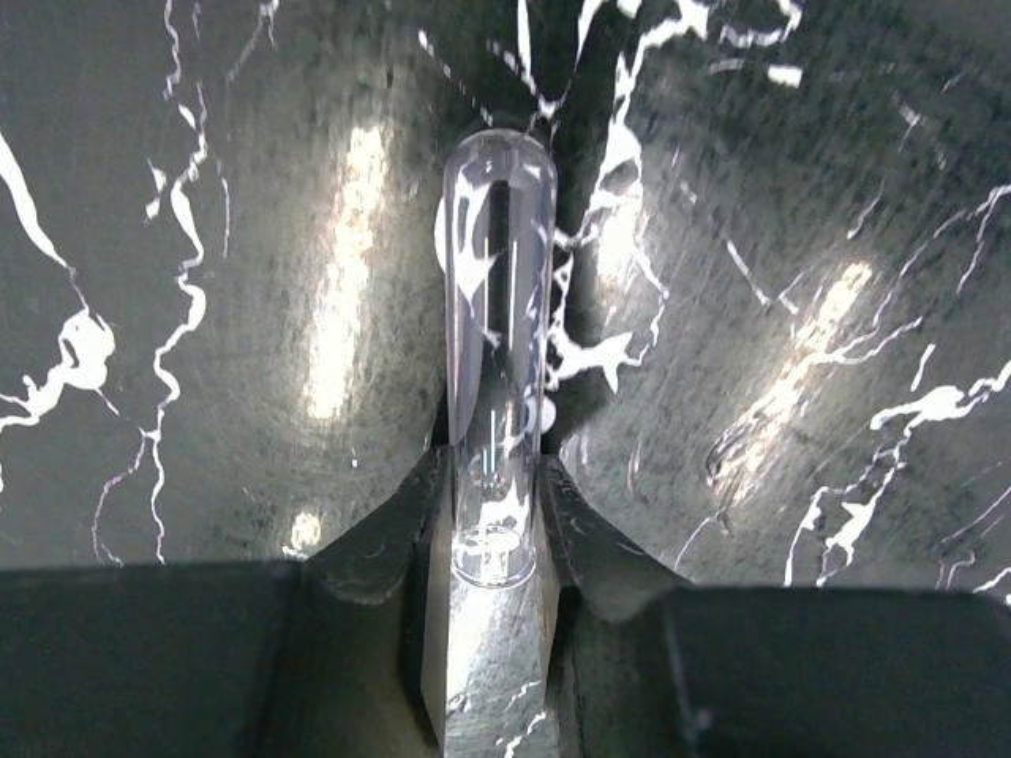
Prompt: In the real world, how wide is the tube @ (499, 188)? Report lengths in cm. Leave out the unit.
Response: 2.1

